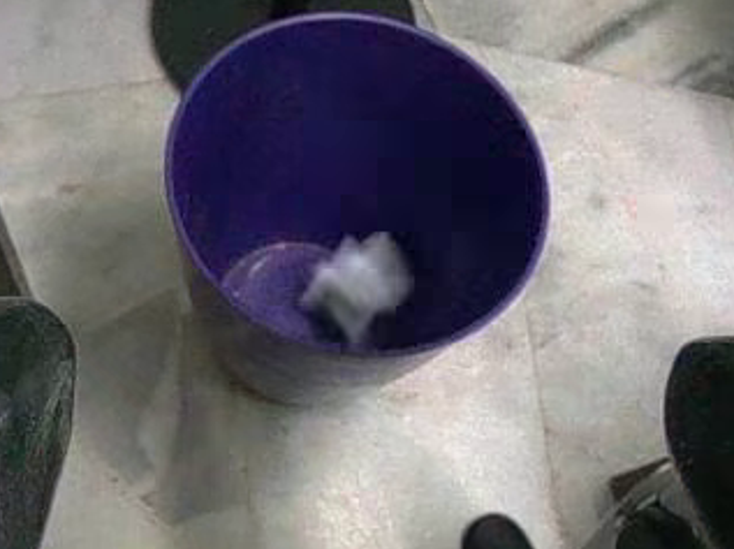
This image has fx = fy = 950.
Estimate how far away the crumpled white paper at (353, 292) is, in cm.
87.2
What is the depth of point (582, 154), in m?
1.014
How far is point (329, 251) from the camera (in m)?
0.898
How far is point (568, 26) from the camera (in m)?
1.067
